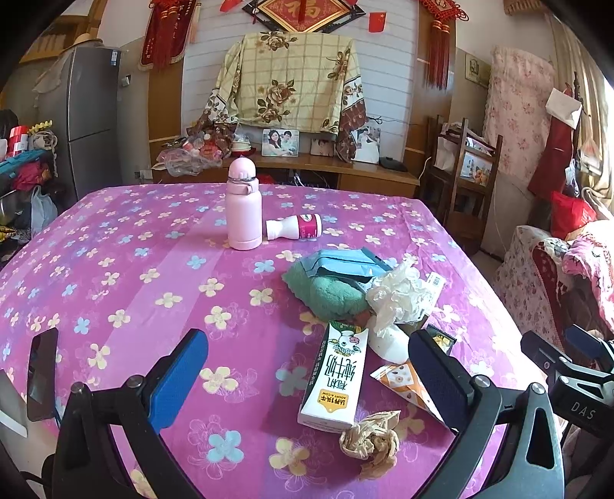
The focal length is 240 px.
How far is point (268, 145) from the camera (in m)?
1.444
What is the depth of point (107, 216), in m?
0.541
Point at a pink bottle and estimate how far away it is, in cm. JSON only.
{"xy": [244, 198], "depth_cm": 37.9}
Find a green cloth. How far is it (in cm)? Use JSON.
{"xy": [331, 298], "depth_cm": 28.3}
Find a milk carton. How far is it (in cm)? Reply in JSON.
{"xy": [329, 404], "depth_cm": 17.8}
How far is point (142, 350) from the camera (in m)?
0.232
